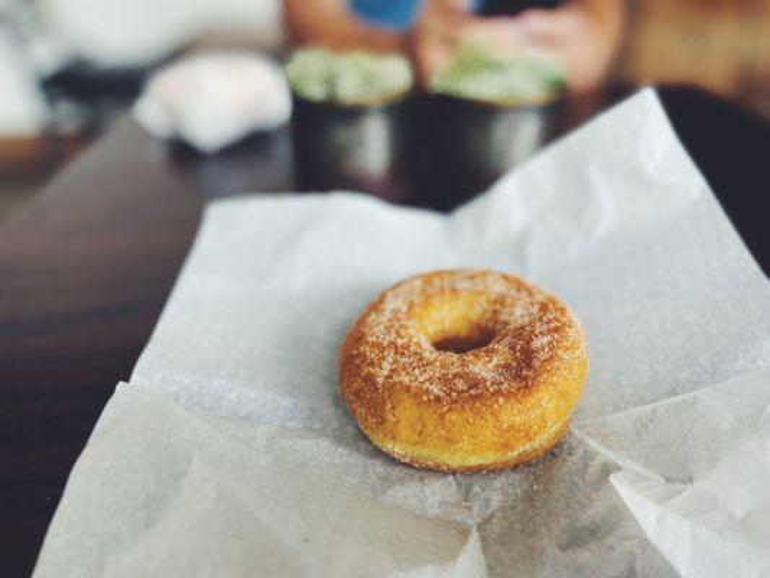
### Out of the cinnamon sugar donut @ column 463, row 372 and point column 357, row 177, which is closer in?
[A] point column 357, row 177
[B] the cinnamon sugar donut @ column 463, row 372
[B]

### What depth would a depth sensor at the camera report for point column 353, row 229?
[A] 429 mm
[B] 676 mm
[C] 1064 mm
[A]

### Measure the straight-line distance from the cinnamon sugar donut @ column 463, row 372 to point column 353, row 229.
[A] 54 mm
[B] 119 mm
[B]

